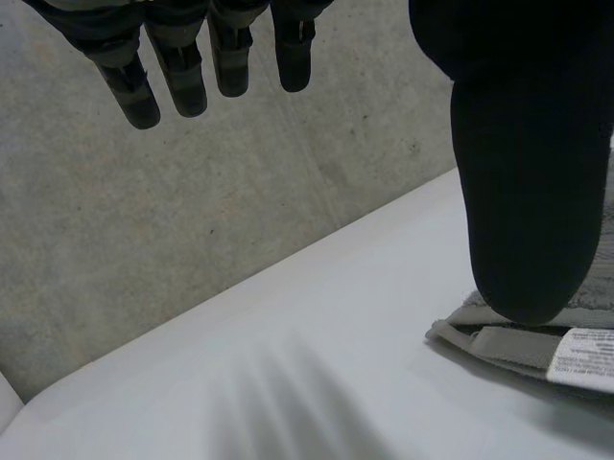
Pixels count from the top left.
How do the surface at (123, 275) and the surface at (175, 374) compare, which is closer to the camera?
The surface at (175, 374)
dist the surface at (389, 149) to the surface at (144, 332)?
54.3 centimeters
How much further away from here is the surface at (389, 149) than the surface at (144, 332)?
12.1 centimeters
As seen in the photo, which lies farther from the camera: the surface at (370, 272) or the surface at (276, 91)?
The surface at (276, 91)
Quick one: depth of the surface at (382, 280)?
42.2 centimeters
